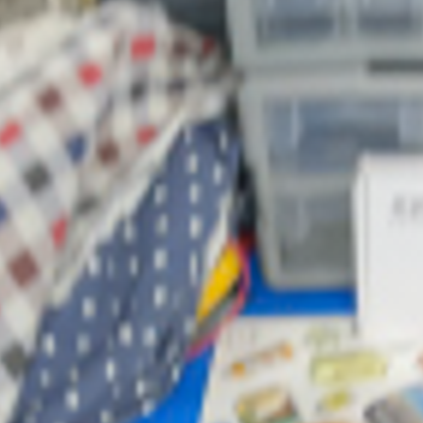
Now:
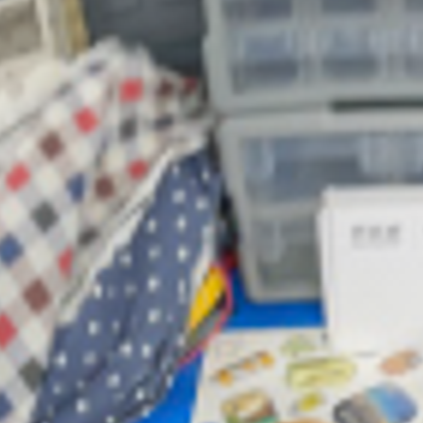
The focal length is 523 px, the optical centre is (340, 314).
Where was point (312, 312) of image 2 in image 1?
[340, 300]
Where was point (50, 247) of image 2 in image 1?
[42, 214]
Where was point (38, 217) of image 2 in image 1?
[30, 179]
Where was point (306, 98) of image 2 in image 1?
[341, 57]
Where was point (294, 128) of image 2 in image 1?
[326, 89]
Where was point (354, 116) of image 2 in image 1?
[393, 79]
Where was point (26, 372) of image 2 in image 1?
[8, 357]
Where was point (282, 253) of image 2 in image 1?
[307, 232]
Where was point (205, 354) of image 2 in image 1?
[217, 344]
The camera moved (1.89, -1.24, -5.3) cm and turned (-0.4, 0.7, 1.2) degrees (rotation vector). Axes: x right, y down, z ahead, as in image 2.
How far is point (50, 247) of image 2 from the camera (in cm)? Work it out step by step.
Same point in image 1: (42, 214)
Lens distortion: too large to triangulate
Depth: about 32.9 cm
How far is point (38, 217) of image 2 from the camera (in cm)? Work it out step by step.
Same point in image 1: (30, 179)
Lens distortion: too large to triangulate
Depth: about 32.0 cm
